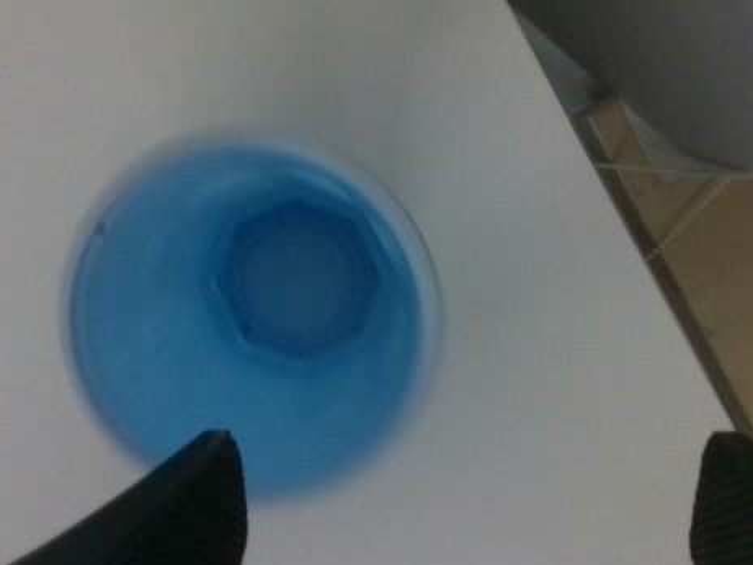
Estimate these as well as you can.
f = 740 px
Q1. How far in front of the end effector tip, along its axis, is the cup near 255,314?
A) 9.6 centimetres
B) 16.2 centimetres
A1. A

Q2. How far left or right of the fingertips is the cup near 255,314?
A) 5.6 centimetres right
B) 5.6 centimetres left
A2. B

